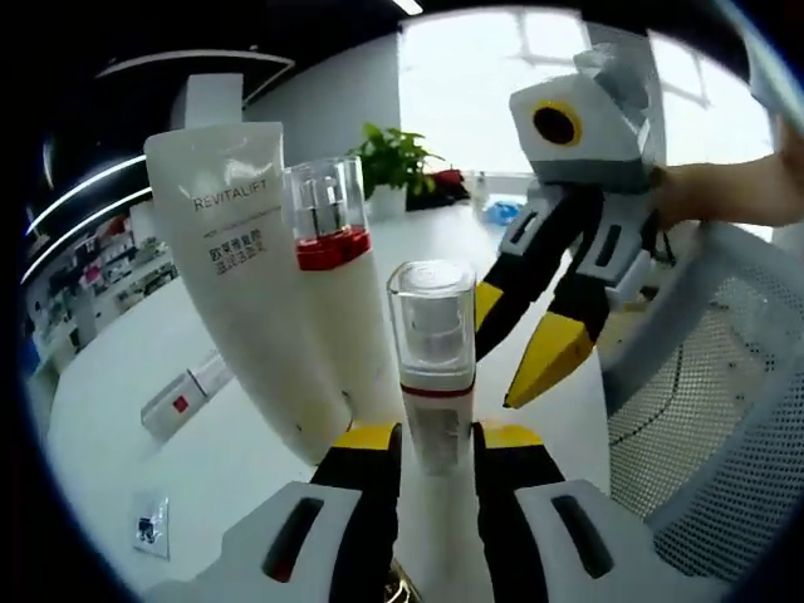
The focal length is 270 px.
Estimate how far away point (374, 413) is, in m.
0.155
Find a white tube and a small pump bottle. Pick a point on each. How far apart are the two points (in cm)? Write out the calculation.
White tube: pixel (233, 270), depth ≈ 6.7 cm
Small pump bottle: pixel (432, 364), depth ≈ 8.5 cm
Offset in the image plane ≈ 7.0 cm
Depth offset = 8.5 − 6.7 = 1.8 cm
Distance = √(offset in the image plane² + depth offset²) = √(7.0² + 1.8²) = 7.2 cm
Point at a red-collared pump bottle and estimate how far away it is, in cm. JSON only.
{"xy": [337, 283], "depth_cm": 11.1}
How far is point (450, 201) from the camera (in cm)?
111.7
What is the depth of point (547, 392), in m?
0.185
